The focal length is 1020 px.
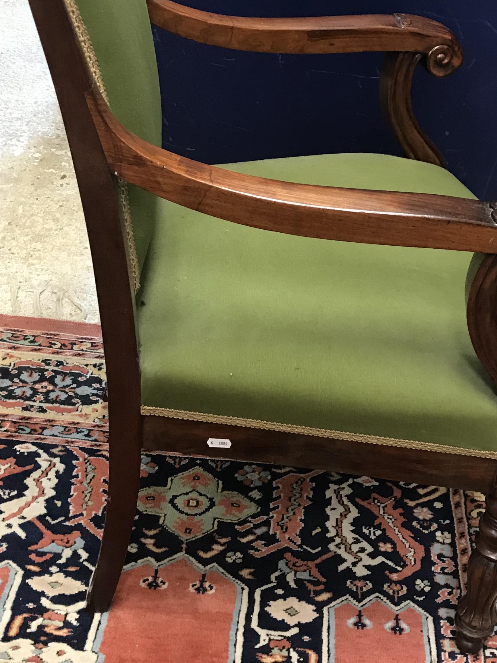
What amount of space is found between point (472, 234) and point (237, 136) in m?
1.05

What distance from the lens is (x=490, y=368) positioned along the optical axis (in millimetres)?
1185

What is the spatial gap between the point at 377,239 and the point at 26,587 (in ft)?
2.48

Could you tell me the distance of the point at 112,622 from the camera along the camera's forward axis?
1462 mm

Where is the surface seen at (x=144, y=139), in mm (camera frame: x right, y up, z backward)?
(-127, 235, -1239)

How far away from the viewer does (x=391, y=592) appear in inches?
60.3

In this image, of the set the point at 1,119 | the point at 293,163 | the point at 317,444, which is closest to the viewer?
the point at 317,444

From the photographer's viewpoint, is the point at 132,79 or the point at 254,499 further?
the point at 254,499

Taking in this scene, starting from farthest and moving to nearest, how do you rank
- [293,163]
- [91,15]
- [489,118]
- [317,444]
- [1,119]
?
[1,119] > [489,118] > [293,163] > [317,444] > [91,15]

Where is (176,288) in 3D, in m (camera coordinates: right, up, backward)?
(-0.09, 0.05, -1.30)

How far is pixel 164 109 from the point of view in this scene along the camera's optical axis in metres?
2.04

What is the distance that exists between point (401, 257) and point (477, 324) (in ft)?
0.82

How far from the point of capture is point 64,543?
61.7 inches

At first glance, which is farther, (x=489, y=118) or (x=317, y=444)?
(x=489, y=118)

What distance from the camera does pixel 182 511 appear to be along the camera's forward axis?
163 centimetres

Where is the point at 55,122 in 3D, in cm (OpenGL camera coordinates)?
(-50, 55, -266)

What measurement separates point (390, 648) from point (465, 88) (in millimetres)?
1079

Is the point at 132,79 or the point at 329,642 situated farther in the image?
the point at 329,642

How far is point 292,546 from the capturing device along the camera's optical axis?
1589 millimetres

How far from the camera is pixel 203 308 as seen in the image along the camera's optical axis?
1269mm

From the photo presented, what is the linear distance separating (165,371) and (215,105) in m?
0.94

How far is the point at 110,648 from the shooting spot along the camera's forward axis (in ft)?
4.67

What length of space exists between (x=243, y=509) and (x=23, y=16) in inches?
83.5
